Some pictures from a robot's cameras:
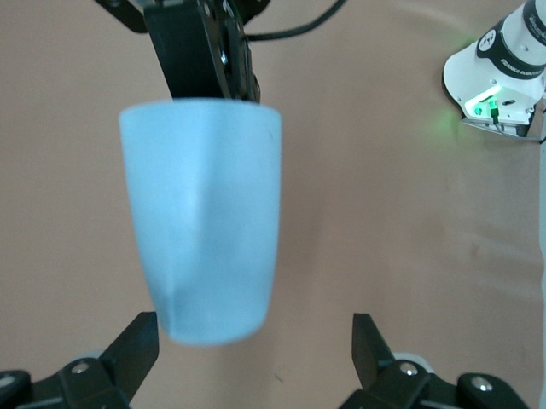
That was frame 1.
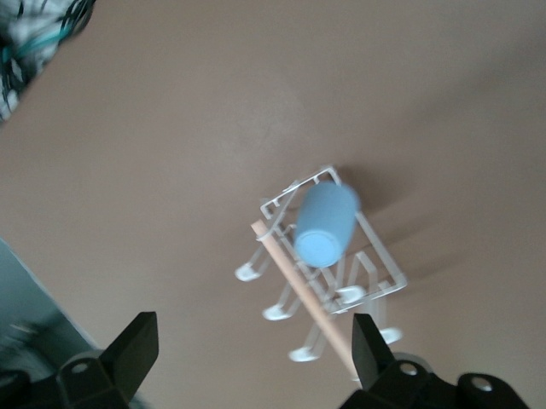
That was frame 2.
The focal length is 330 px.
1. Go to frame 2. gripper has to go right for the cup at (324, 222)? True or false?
true
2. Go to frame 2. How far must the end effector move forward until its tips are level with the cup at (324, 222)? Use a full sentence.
Along the gripper's pointing direction, the cup at (324, 222) lies ahead of the fingertips by 206mm.
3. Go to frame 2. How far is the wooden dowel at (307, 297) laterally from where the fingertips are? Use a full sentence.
For the fingers to line up with the wooden dowel at (307, 297), the hand should shift 46mm right.
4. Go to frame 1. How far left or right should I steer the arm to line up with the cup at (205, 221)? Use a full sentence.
The side offset from the fingertips to the cup at (205, 221) works out to 19mm left.
